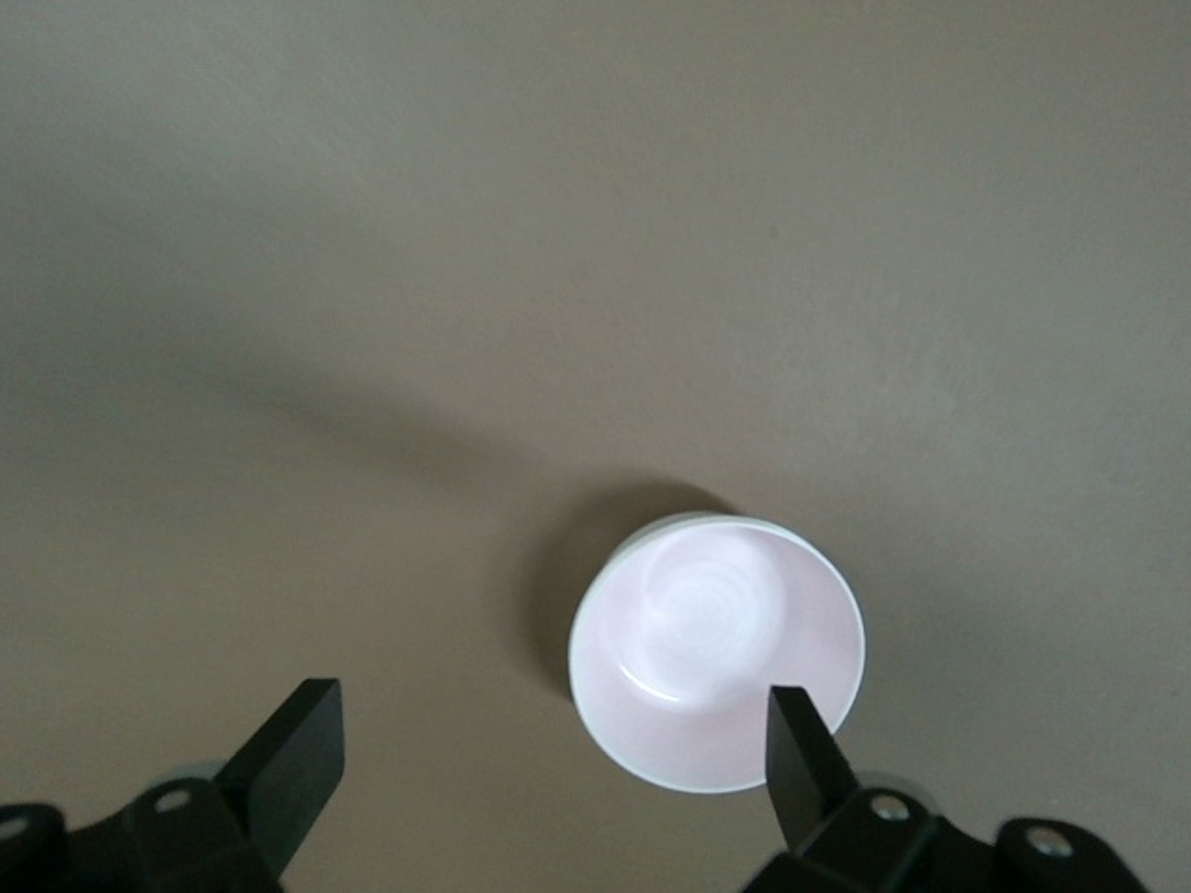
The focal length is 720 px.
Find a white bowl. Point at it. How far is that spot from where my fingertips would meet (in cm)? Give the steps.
Where the fingertips would meet: at (556, 727), depth ≈ 16.4 cm
White bowl: at (713, 609), depth ≈ 31.3 cm
Forward = object depth - fingertip depth = 31.3 - 16.4 = 14.9 cm
Right of the fingertips ≈ 5.9 cm
Down from the fingertips ≈ 0.5 cm
Distance = √(forward² + right² + down²) = √(14.9² + 5.9² + 0.5²) = 16.0 cm
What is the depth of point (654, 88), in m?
0.286
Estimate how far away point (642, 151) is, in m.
0.290
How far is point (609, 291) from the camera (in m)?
0.300
